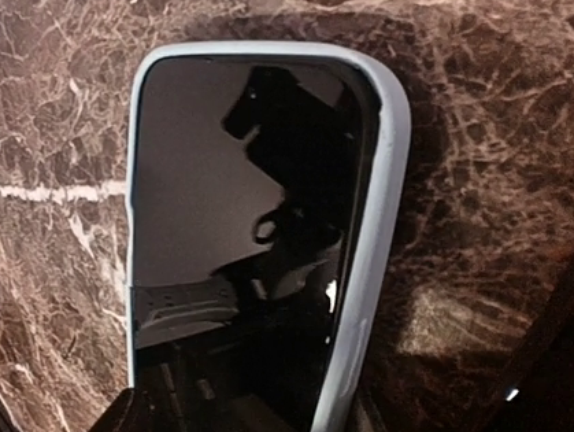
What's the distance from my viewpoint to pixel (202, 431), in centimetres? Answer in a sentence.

The z-distance from the camera to pixel (202, 431) is 11.2 cm.

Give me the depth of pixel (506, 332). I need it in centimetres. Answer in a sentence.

In camera coordinates, pixel (506, 332) has a depth of 8.2 cm.

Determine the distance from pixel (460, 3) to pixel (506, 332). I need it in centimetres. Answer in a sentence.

Between pixel (460, 3) and pixel (506, 332), the distance is 6.2 cm.

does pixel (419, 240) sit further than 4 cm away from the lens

Yes.

